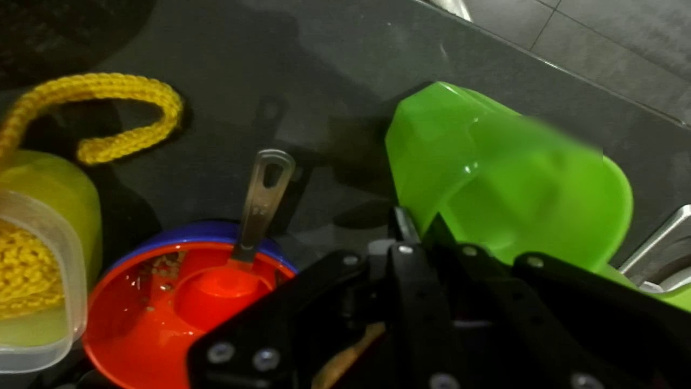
What's the depth of the surface at <244, 57> in this frame?
A) 14 inches
B) 9 inches
B
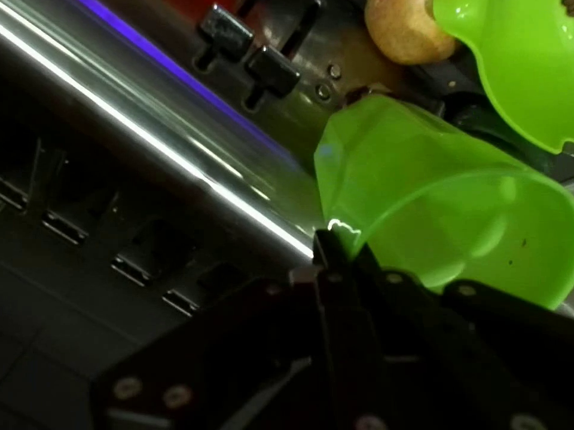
What's the depth of the green cup at <387, 149> in this frame?
A) 4 inches
B) 6 inches
B
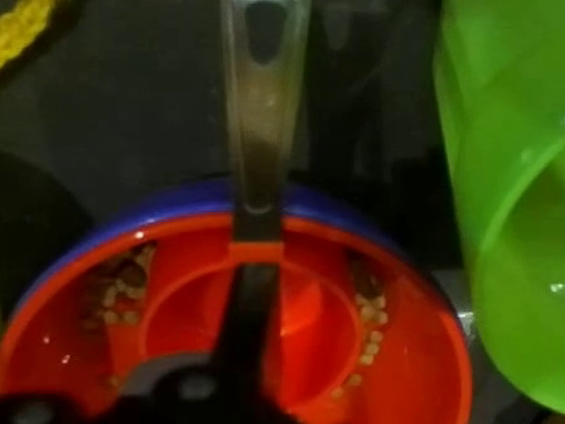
What's the depth of the surface at <44, 415> in this frame?
A) 2 inches
B) 4 inches
B
